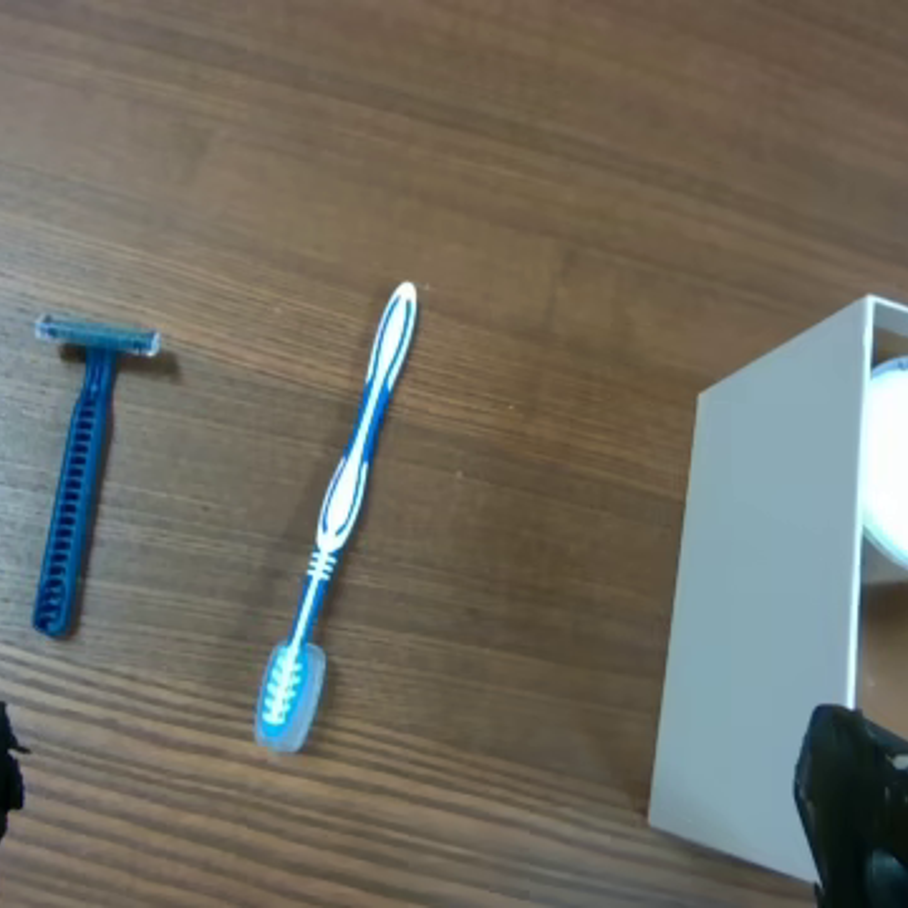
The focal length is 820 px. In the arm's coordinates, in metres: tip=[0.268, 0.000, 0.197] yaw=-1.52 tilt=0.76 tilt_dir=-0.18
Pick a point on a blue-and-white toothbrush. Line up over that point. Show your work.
Blue-and-white toothbrush: at (293, 677)
Where the gripper would land: (284, 710)
Offset right in the picture ≈ 0.003 m
Offset up in the picture ≈ 0.011 m
Picture right, in the arm's axes = (cos(yaw), sin(yaw)) = (cos(-1.52), sin(-1.52)) = (0.051, -0.999)
Picture up, in the arm's axes = (-sin(yaw), cos(yaw)) = (0.999, 0.051)
Move = offset right × picture right + offset up × picture up = 0.003 × (0.051, -0.999) + 0.011 × (0.999, 0.051) = (0.011, -0.002) m
New position = tip + move = (0.268, 0.000) + (0.011, -0.002) = (0.279, -0.002) m
Length of the move = √(0.011² + (-0.002)²) = 0.011 m
Lined up before moving (within 0.02 m)? 0.011 < 0.02, so yes
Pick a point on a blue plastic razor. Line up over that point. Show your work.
Blue plastic razor: at (109, 341)
Where the gripper would land: (284, 710)
Offset right in the picture ≈ -0.070 m
Offset up in the picture ≈ 0.128 m
Picture right, in the arm's axes = (cos(yaw), sin(yaw)) = (cos(-1.52), sin(-1.52)) = (0.051, -0.999)
Picture up, in the arm's axes = (-sin(yaw), cos(yaw)) = (0.999, 0.051)
Move = offset right × picture right + offset up × picture up = -0.070 × (0.051, -0.999) + 0.128 × (0.999, 0.051) = (0.124, 0.076) m
New position = tip + move = (0.268, 0.000) + (0.124, 0.076) = (0.392, 0.076) m
Length of the move = √(0.124² + 0.076²) = 0.145 m
Lined up before moving (within 0.02 m)? 0.145 ≥ 0.02, so no
